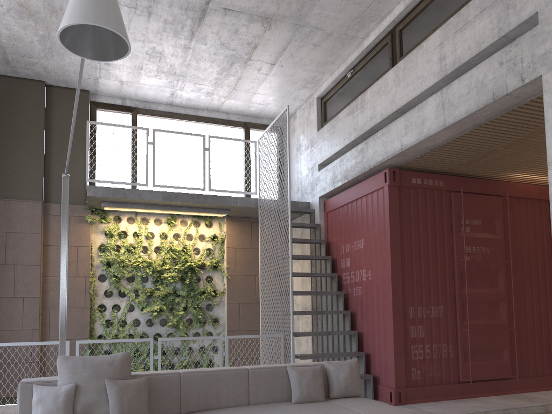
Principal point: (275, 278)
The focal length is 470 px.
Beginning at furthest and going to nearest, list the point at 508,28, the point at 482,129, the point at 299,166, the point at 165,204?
the point at 299,166 → the point at 165,204 → the point at 482,129 → the point at 508,28

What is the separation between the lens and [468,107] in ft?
15.6

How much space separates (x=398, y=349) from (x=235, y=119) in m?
5.44

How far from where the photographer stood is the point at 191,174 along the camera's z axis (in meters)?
8.67

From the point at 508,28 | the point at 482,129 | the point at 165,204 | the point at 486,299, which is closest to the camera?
the point at 508,28

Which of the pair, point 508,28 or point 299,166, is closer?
point 508,28

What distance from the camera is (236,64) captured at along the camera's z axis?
7.28m

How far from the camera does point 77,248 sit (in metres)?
7.74

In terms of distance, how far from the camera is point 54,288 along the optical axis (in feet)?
24.8

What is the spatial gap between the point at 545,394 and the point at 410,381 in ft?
6.87

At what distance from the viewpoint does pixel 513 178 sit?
7.05 meters

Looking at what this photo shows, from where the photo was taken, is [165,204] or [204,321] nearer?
[165,204]

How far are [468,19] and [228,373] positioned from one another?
167 inches

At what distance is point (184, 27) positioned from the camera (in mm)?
6318

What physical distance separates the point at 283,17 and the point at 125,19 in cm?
205

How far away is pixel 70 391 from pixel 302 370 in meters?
1.98

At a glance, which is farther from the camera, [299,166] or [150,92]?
[299,166]

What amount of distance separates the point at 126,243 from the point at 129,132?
198 cm

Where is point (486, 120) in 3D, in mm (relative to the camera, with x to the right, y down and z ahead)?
(2183, -1636, 4901)

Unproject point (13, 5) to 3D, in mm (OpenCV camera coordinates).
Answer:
(-3229, -3356, 5809)

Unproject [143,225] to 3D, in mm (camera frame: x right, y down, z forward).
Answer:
(-2316, -930, 8273)

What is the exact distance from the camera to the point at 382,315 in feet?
20.9

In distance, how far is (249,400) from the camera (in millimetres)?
4283
